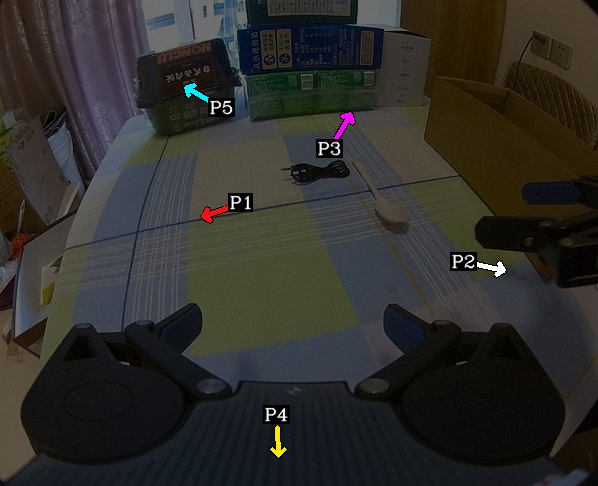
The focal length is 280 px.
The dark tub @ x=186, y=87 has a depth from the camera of 41.5 cm.
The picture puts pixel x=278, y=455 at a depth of 4.0 cm.
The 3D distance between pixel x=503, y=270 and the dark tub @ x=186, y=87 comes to 55.4 cm.
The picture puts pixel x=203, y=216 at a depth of 33.0 cm.
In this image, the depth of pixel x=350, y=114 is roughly 52.5 cm.
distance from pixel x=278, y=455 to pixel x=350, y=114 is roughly 58.0 cm
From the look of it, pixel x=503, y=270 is 25.7 cm from the camera.
